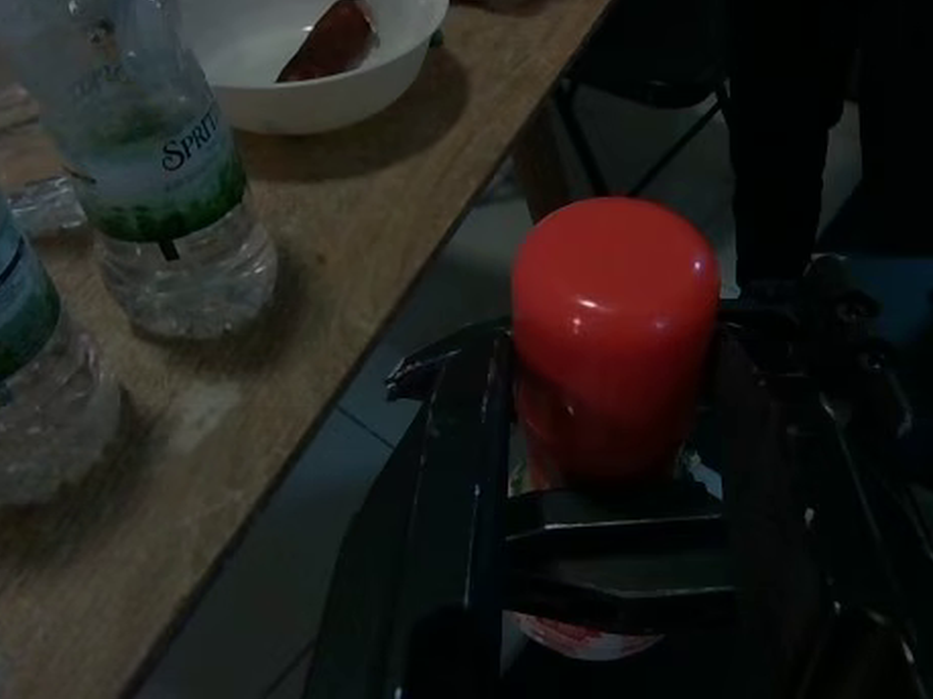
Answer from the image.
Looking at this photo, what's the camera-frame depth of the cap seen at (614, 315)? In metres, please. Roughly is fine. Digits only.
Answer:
0.10
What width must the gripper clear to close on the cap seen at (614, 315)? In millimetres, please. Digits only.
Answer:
25
